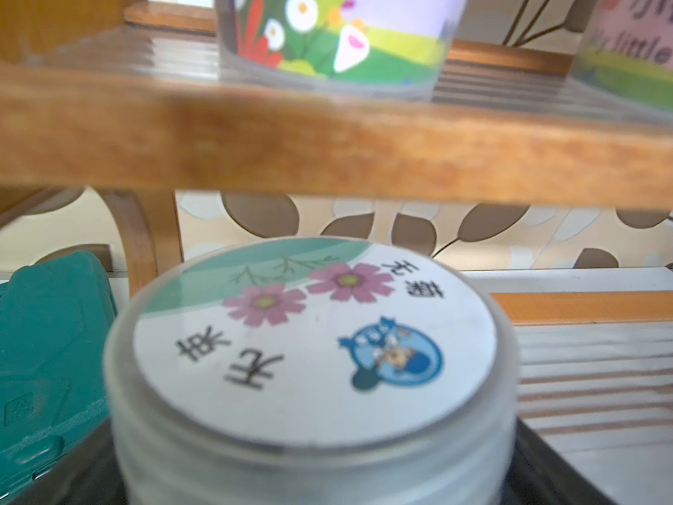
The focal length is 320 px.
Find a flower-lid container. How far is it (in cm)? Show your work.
Pixel: (313, 366)
Edges: (104, 371), (517, 371)
Span in the image = 517 - 104 = 413 px
True span ≈ 8.1 cm
Distance from the camera = focal length * true span / span in the image = 320 * 8.1 / 413 = 6.3 cm
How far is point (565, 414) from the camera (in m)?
0.320
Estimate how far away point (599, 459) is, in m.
0.291
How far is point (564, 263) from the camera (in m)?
0.535
